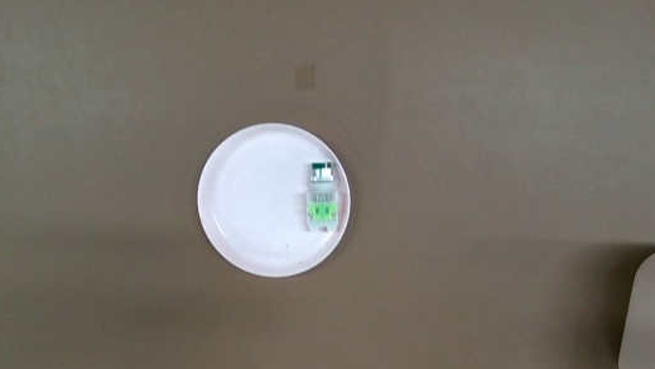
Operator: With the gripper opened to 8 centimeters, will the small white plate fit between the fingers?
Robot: No.
